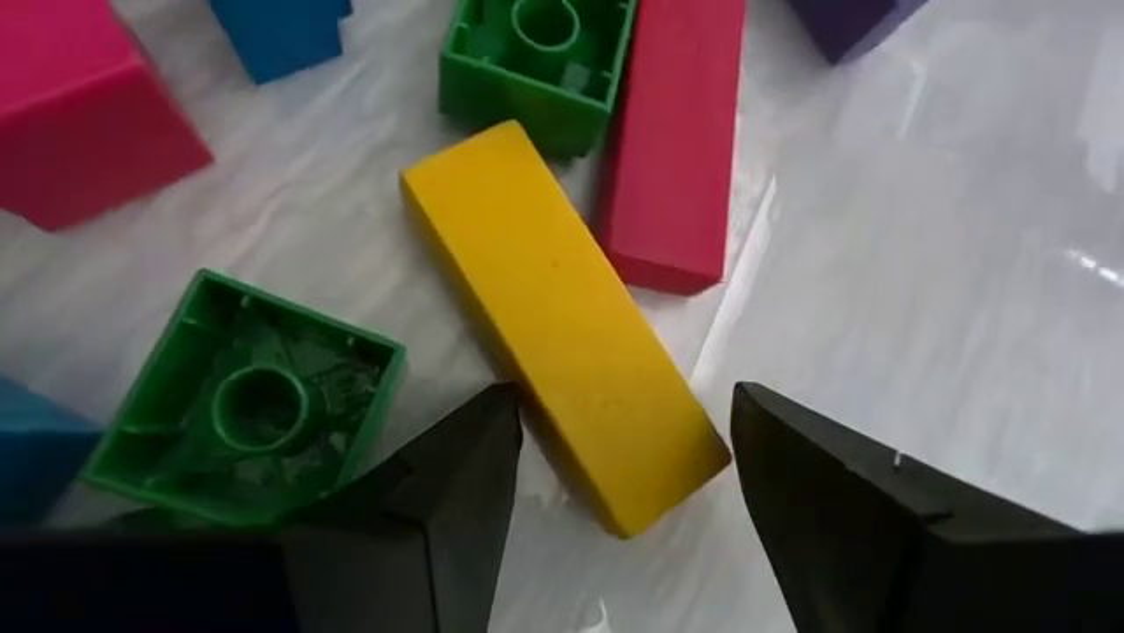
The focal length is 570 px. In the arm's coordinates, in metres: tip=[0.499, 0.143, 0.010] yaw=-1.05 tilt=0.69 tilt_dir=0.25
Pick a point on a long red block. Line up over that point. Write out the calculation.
Long red block: pixel (677, 143)
Where the gripper would land: (615, 415)
Offset right in the image ≈ 0.012 m
Offset up in the image ≈ 0.054 m
Image right, in the arm's axes = (cos(yaw), sin(yaw)) = (cos(-1.05), sin(-1.05)) = (0.498, -0.867)
Image up, in the arm's axes = (-sin(yaw), cos(yaw)) = (0.867, 0.498)
Move = offset right · image right + offset up · image up = 0.012 · (0.498, -0.867) + 0.054 · (0.867, 0.498) = (0.053, 0.016) m
Goal = tip + move = (0.499, 0.143) + (0.053, 0.016) = (0.552, 0.159) m
Length of the move = √(0.053² + 0.016²) = 0.055 m
Lined up to begin with (within 0.02 m)? 0.055 ≥ 0.02, so no
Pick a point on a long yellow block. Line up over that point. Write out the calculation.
Long yellow block: pixel (554, 326)
Where the gripper would land: (615, 415)
Offset right in the image ≈ -0.014 m
Offset up in the image ≈ 0.014 m
Image right, in the arm's axes = (cos(yaw), sin(yaw)) = (cos(-1.05), sin(-1.05)) = (0.498, -0.867)
Image up, in the arm's axes = (-sin(yaw), cos(yaw)) = (0.867, 0.498)
Move = offset right · image right + offset up · image up = -0.014 · (0.498, -0.867) + 0.014 · (0.867, 0.498) = (0.005, 0.019) m
Goal = tip + move = (0.499, 0.143) + (0.005, 0.019) = (0.504, 0.162) m
Length of the move = √(0.005² + 0.019²) = 0.01965 m
Lined up to begin with (within 0.02 m)? 0.01965 < 0.02, so yes
